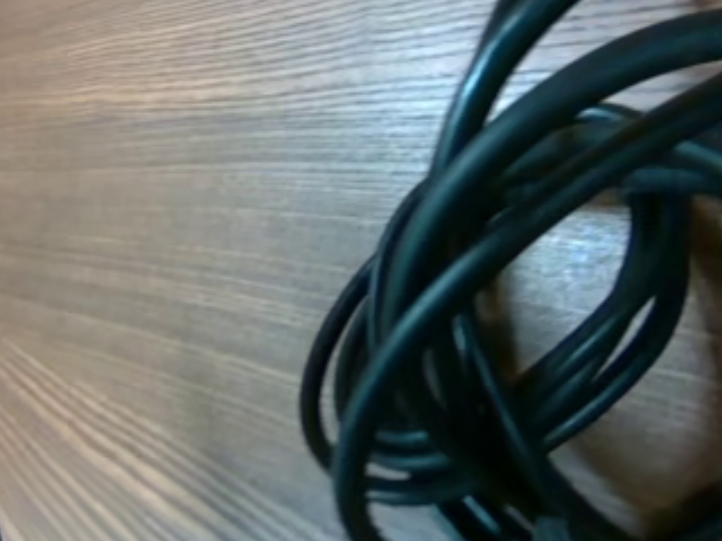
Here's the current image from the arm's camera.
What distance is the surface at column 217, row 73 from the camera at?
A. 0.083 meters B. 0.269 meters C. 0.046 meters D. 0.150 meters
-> B
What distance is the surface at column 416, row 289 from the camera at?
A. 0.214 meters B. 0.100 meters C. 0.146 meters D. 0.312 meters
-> B
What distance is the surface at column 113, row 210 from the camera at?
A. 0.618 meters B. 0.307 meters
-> B
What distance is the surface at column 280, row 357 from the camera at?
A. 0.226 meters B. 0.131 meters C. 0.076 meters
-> A
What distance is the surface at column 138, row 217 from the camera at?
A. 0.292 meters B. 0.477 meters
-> A
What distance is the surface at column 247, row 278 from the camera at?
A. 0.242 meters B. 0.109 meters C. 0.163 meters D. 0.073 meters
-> A
